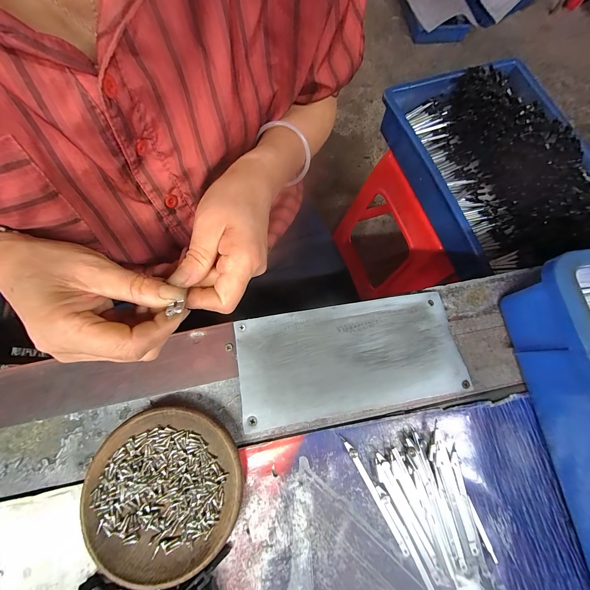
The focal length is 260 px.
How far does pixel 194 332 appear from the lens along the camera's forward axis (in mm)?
237

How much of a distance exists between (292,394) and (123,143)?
239 millimetres

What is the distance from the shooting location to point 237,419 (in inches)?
8.80

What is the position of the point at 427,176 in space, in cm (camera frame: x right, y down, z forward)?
(22.3, -19.9, 43.0)

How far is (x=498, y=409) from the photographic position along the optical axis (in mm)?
229

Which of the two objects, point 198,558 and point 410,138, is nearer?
point 198,558

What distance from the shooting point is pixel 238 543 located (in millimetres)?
198

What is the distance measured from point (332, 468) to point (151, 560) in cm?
14.7

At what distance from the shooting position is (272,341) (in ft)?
0.765

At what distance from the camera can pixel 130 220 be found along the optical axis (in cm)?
25.0

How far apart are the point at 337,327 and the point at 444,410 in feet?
0.389

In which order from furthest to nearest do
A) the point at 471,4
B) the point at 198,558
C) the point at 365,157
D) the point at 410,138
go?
the point at 471,4, the point at 365,157, the point at 410,138, the point at 198,558

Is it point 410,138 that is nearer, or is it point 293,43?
point 293,43

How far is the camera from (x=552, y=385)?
204 mm

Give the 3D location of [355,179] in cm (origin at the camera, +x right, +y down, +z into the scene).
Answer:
(25.3, -48.5, 107.4)

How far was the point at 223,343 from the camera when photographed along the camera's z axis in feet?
0.774

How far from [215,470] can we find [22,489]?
0.505ft

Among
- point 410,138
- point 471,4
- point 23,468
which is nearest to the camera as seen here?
point 23,468

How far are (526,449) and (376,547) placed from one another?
153 mm

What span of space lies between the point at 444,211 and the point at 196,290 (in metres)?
0.411

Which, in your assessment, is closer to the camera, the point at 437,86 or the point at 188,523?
the point at 188,523

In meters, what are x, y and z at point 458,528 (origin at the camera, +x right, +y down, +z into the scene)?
(0.128, 0.184, 0.201)

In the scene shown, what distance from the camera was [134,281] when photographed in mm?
173
